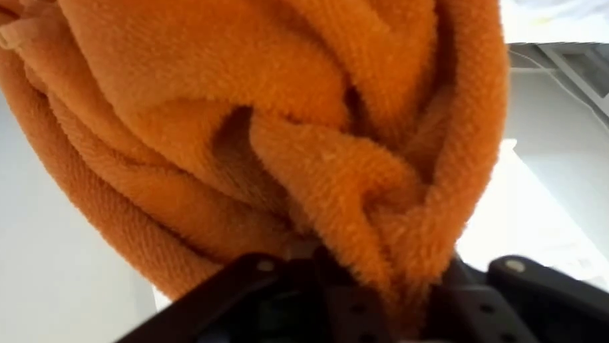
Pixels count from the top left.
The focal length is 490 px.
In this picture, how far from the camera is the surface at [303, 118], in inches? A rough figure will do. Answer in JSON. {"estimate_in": 5}
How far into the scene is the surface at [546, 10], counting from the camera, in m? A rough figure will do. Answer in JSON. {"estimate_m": 0.91}
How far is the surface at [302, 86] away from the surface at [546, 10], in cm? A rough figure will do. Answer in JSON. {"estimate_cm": 93}
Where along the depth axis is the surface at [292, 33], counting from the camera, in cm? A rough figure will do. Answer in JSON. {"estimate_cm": 12}
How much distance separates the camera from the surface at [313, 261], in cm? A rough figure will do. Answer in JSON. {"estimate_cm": 13}
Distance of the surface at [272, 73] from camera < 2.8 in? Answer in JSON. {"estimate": false}
